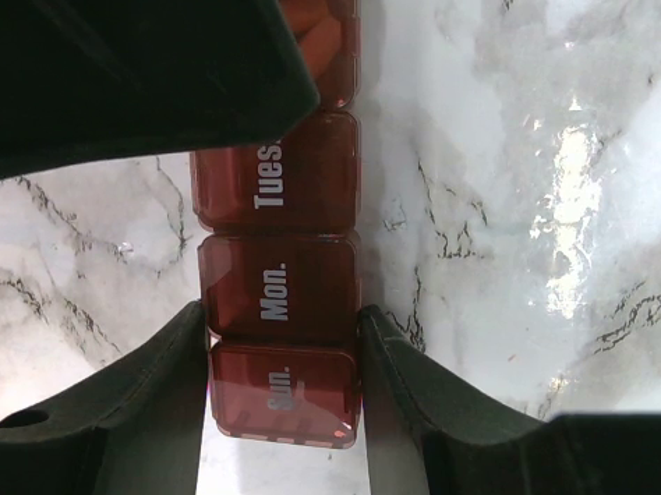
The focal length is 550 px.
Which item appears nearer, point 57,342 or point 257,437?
point 257,437

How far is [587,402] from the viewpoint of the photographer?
0.498 feet

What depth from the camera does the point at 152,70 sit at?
2.87 inches

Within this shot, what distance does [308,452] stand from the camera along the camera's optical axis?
0.562 feet

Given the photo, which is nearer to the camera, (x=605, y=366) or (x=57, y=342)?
(x=605, y=366)

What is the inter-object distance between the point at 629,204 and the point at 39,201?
0.539 ft

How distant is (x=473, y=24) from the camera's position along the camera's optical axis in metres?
0.131

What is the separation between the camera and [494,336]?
151 mm

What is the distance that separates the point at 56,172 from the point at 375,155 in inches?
3.72

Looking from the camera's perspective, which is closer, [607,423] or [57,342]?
[607,423]

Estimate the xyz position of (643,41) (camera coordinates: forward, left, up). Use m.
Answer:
(0.126, -0.071, 0.047)

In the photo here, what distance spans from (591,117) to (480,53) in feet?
0.101

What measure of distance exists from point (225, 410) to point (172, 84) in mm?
94

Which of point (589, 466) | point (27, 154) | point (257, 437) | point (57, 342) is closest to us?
point (589, 466)

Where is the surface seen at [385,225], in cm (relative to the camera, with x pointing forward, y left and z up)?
(14.7, -1.5, 0.6)

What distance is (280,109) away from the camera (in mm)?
93

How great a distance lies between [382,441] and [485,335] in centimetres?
5.9

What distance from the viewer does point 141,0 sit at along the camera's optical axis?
2.59 inches

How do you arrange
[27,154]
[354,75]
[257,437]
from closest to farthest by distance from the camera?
[27,154]
[354,75]
[257,437]

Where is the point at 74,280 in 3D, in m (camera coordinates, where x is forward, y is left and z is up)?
(0.168, 0.080, -0.011)

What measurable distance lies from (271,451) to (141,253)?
2.94 inches

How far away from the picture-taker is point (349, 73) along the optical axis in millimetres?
120

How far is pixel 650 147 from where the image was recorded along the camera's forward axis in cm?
13.2
